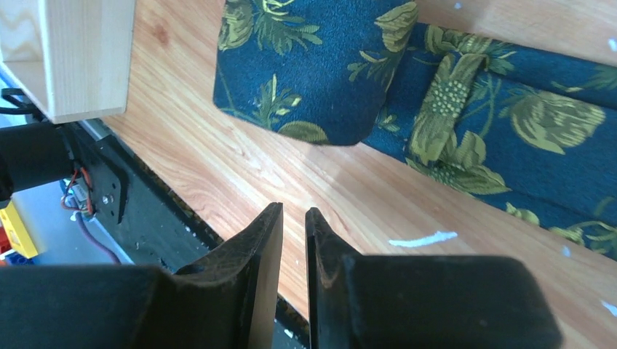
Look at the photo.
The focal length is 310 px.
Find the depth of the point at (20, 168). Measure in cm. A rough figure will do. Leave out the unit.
29

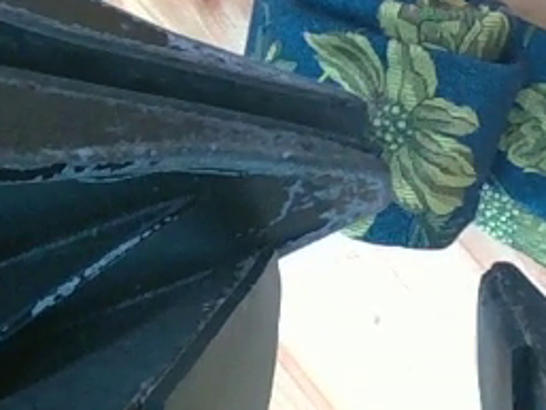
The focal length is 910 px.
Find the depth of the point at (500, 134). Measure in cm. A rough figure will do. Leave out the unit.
17

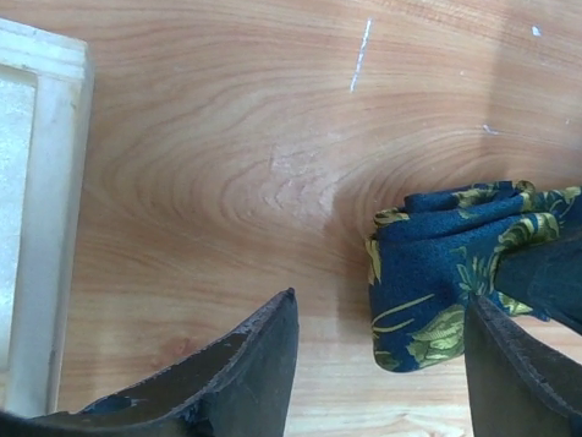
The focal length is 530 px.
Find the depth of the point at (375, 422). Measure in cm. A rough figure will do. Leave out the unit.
19

